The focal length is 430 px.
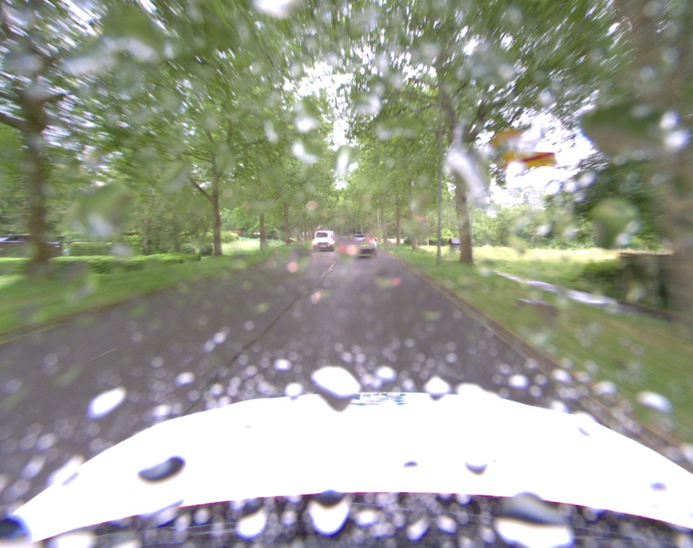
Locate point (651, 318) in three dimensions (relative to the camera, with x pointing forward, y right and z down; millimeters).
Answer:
(6948, 4986, 708)

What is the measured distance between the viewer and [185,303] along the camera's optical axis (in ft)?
33.3

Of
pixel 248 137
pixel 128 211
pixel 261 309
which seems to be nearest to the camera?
pixel 261 309

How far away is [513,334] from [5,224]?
219 feet

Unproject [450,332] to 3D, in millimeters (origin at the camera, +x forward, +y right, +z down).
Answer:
(6784, 1640, 877)

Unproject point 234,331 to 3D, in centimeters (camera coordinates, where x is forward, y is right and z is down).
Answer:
(710, -177, 87)

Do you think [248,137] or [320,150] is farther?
[320,150]

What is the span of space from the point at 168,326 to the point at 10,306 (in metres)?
3.47

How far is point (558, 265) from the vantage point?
28096mm

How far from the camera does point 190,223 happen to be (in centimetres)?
3865

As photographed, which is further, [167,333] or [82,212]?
[82,212]

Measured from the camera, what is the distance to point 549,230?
64.8 ft

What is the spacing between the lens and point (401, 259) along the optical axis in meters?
25.3

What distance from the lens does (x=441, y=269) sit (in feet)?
51.3

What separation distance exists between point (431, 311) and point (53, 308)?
7159 millimetres

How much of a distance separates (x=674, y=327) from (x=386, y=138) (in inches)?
858

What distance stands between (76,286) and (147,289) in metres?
1.91

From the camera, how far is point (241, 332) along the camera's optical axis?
6.92 meters

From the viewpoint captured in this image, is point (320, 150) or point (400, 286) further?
point (320, 150)

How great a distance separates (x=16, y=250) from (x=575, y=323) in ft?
148

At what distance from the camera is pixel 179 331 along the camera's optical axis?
709 centimetres

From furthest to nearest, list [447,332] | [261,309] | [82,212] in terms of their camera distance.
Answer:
[82,212] > [261,309] > [447,332]

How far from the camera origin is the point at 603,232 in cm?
1371
